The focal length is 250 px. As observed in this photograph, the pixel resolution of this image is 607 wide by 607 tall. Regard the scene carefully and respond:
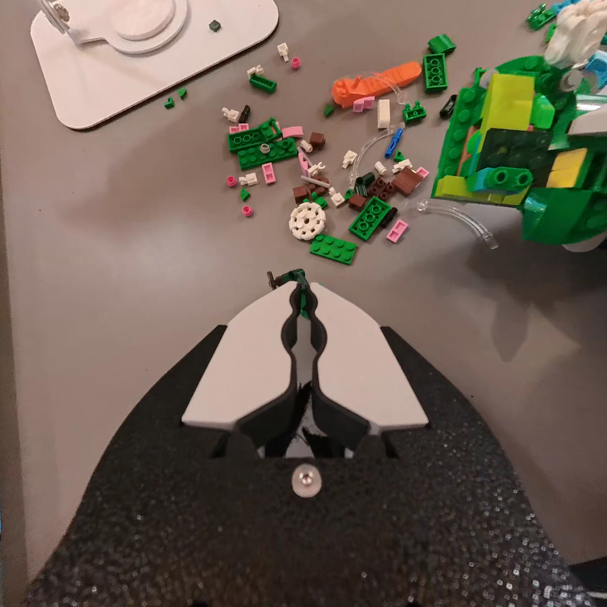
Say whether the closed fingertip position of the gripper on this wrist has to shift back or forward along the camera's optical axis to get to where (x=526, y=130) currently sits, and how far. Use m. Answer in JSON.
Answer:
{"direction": "back", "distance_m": 0.042}

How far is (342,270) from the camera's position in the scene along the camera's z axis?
189 millimetres

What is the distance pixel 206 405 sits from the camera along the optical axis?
0.220 feet

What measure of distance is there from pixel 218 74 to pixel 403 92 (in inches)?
6.48

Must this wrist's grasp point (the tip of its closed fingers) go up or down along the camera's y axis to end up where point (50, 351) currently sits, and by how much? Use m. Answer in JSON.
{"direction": "down", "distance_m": 0.047}

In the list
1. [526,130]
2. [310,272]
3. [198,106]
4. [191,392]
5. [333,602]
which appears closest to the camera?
[333,602]

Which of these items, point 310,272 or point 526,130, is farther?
point 310,272

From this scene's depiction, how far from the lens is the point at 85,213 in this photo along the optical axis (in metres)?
0.220

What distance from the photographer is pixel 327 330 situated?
94mm

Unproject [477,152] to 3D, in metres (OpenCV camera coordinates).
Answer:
(0.076, -0.066, 0.111)

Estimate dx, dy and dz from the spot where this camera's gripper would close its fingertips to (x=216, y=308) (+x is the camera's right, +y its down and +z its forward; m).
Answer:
(-0.066, 0.013, 0.049)

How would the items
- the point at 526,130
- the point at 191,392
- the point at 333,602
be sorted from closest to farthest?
the point at 333,602 → the point at 191,392 → the point at 526,130

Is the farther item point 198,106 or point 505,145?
point 198,106

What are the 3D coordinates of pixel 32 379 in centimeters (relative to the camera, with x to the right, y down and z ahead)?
(-21.0, 5.9, 19.7)

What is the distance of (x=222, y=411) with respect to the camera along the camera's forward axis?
6.6 centimetres

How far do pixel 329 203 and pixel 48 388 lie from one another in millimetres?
259

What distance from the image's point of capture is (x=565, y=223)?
0.401ft

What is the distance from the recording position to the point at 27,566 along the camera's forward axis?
0.173 m

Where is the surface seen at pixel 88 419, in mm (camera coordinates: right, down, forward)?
(-158, 86, 187)

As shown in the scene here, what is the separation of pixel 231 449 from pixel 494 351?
180mm

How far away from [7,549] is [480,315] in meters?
0.364

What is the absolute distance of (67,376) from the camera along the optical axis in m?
0.195

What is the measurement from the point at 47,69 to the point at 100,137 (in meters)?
0.101

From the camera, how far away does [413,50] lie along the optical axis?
8.49 inches

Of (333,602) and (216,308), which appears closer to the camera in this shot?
(333,602)

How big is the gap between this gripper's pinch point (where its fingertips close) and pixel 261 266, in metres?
0.064
